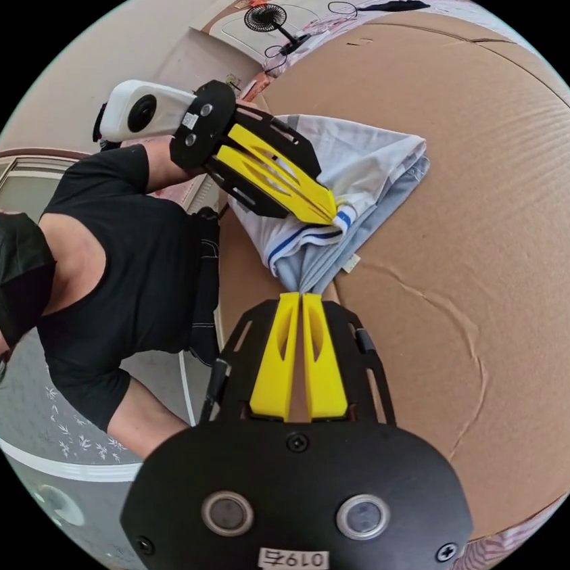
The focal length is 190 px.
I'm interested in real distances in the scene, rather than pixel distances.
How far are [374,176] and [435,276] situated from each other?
0.14 m

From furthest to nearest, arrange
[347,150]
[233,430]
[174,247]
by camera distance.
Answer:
[174,247] > [347,150] > [233,430]

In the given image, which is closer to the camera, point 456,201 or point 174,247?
point 456,201

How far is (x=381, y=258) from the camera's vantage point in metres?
0.21

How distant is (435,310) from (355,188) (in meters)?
0.17

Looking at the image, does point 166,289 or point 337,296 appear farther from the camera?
point 166,289

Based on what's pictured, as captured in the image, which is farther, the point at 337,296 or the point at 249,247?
the point at 249,247

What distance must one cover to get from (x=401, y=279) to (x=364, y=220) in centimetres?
8.6

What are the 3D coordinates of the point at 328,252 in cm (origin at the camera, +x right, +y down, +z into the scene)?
(5.4, -4.0, 22.7)

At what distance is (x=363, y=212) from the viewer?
0.693 ft

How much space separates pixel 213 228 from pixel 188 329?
13.19 inches

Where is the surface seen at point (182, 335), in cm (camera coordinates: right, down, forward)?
(-29.8, 14.0, 49.5)

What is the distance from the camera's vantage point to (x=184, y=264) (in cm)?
47.1

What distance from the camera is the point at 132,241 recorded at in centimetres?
34.9

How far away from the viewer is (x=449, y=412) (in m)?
0.12

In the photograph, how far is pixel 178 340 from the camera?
0.49m

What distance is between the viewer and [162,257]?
1.364 feet

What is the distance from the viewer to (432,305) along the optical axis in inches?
6.46

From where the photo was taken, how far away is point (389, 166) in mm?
183

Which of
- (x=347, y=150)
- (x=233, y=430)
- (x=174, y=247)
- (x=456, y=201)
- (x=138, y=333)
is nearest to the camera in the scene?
(x=233, y=430)

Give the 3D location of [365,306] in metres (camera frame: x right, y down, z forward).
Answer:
(0.099, 0.026, 0.220)

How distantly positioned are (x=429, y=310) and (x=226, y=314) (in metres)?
0.45

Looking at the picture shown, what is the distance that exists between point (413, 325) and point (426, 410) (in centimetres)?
10.0
